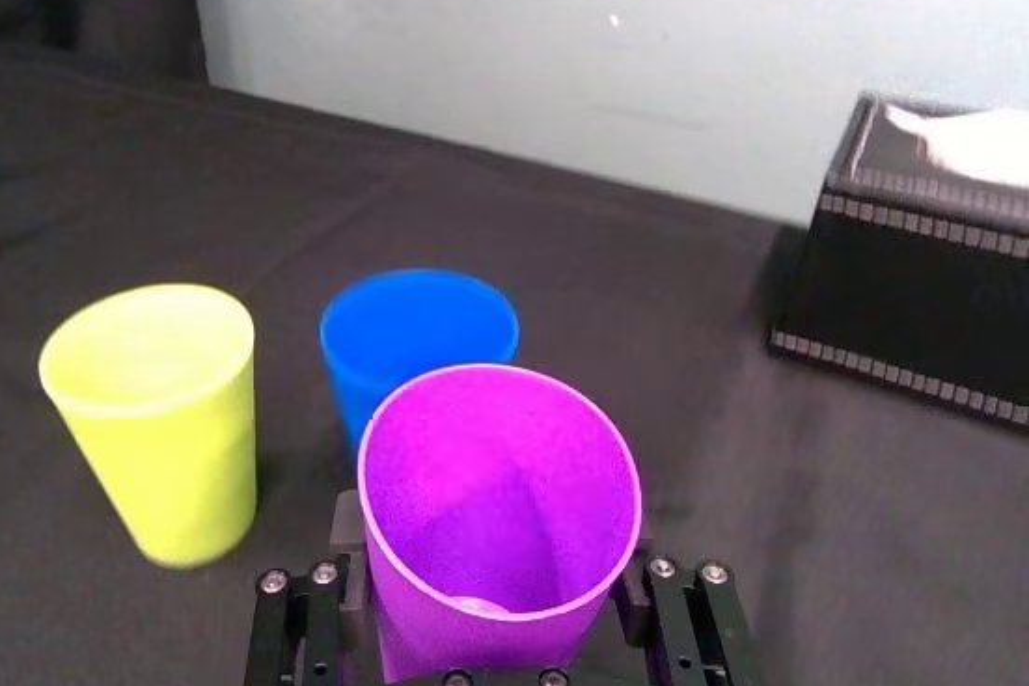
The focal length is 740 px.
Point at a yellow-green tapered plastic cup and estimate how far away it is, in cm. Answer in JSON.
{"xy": [148, 371], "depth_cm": 25.6}
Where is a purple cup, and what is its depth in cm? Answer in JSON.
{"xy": [496, 480], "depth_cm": 18.2}
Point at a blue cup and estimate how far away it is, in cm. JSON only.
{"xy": [401, 325], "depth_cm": 27.5}
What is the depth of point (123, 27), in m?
0.862
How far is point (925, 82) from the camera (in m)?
0.612
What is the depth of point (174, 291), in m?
0.252
